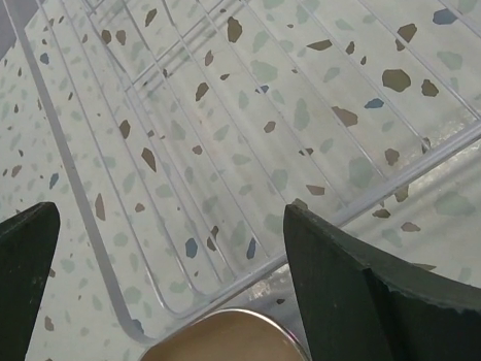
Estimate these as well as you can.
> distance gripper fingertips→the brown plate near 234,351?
It measures 18.5 cm.
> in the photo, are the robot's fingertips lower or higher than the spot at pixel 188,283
The robot's fingertips are higher in the photo.
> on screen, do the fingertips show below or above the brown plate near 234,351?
In the photo, the fingertips are above the brown plate near 234,351.
